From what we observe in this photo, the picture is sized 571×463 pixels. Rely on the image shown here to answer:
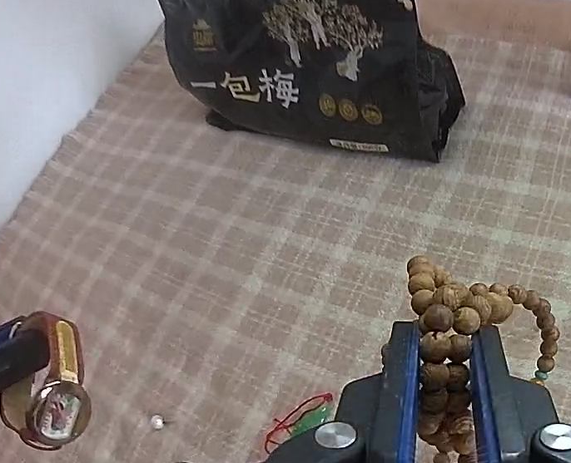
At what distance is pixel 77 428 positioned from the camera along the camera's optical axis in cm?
19.5

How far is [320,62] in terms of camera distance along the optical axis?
34.9 cm

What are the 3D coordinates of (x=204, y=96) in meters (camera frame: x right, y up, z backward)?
(-0.076, 0.116, -0.440)

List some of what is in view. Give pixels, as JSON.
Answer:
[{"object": "small red-corded green charm", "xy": [303, 416]}, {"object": "wooden bead necklace", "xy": [445, 357]}]

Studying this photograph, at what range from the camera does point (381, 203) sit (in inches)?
13.81

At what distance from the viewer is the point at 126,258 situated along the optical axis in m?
0.41

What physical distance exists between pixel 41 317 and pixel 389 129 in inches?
9.79

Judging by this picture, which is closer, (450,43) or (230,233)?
(230,233)

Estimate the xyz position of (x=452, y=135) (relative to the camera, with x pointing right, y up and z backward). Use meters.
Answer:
(0.123, 0.072, -0.363)

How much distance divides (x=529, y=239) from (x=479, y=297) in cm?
20.6

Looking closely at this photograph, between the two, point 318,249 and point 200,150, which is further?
point 200,150

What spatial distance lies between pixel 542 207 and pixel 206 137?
11.78 inches

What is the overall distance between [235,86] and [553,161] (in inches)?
10.08

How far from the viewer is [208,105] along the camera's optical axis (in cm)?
45.0

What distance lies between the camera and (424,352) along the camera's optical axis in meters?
0.11

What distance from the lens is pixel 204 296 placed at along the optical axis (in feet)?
1.18

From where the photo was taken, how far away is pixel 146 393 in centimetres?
33.3

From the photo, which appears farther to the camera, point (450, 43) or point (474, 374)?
point (450, 43)
